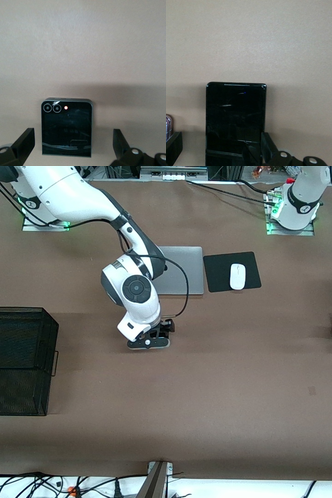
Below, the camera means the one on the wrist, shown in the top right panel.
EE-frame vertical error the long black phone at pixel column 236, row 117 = Up: 2.4 centimeters
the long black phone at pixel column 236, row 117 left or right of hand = Right
